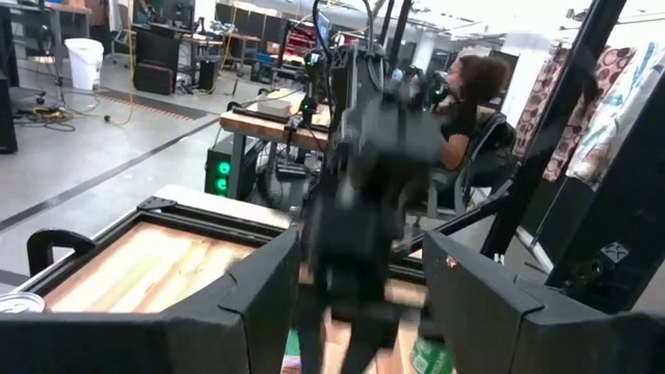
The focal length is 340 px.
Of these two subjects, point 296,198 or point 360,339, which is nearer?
point 360,339

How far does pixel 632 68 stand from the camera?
7.905 feet

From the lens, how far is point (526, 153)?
0.598m

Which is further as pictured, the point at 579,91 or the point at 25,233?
the point at 25,233

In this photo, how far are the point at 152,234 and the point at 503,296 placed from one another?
2.407 feet

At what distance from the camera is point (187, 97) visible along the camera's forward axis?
17.562ft

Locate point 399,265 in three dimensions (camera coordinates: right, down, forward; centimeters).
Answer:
(14.2, 16.5, 73.7)

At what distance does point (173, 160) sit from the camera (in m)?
3.188

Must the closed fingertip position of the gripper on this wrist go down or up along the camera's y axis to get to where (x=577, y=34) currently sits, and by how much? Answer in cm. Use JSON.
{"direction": "up", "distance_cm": 26.7}

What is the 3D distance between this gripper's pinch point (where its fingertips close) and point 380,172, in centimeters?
13.9

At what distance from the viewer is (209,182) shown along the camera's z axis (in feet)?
7.462

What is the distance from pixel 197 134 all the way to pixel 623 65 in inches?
163.22

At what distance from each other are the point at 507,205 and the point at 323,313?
522mm

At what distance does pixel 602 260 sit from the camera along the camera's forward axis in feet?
2.240

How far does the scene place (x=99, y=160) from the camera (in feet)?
9.385

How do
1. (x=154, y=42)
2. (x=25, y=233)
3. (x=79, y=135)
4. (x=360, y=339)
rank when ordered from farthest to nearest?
(x=154, y=42)
(x=79, y=135)
(x=25, y=233)
(x=360, y=339)

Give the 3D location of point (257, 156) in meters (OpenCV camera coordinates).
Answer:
(-0.565, -0.245, 2.458)

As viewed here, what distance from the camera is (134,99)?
468.4 centimetres

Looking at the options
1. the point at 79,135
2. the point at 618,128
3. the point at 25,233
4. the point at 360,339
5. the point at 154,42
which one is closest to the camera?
the point at 360,339

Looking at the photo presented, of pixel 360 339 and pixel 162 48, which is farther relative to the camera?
pixel 162 48

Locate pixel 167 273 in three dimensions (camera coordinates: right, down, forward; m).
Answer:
(-0.292, 0.147, 0.585)

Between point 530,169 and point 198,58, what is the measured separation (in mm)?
5677

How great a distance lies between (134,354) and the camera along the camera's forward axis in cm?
3.5

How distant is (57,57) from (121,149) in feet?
6.810

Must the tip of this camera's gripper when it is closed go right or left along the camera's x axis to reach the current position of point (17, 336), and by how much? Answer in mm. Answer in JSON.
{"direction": "left", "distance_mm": 44}

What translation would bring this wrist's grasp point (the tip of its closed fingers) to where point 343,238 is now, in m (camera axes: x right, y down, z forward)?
(-0.004, 0.012, 0.109)

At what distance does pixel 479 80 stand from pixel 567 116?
1.591 metres
